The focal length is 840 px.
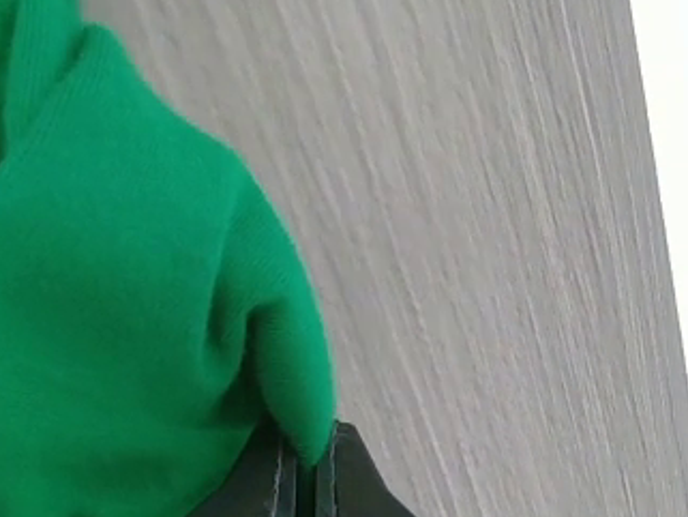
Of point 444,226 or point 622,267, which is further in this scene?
point 622,267

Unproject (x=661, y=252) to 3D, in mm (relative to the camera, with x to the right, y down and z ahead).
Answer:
(143, -2, 384)

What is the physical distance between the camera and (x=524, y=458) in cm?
33.8

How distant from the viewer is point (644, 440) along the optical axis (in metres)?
0.393

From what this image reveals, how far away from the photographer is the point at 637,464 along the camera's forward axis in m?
0.391

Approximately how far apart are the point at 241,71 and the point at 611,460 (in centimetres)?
24.8

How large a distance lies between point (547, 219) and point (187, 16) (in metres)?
0.165

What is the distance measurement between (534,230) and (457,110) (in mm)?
61

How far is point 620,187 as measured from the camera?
359 millimetres

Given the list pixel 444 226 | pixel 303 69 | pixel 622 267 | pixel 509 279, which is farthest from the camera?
pixel 622 267

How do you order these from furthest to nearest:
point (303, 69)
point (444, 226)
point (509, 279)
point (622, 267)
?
point (622, 267) → point (509, 279) → point (444, 226) → point (303, 69)

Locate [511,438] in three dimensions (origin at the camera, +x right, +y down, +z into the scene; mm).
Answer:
(67, 72, 332)

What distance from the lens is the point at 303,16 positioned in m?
0.255

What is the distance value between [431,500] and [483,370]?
0.053m

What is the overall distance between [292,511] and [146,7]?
0.164 meters

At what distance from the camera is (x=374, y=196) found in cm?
27.7

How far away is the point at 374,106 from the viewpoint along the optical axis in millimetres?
273

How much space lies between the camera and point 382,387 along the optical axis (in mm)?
287

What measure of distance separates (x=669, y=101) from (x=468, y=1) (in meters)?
0.130

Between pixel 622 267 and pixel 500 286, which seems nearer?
pixel 500 286

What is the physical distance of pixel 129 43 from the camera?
22.2 centimetres

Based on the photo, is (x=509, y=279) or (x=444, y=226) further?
(x=509, y=279)

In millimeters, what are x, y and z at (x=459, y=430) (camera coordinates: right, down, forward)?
(44, 65, 313)
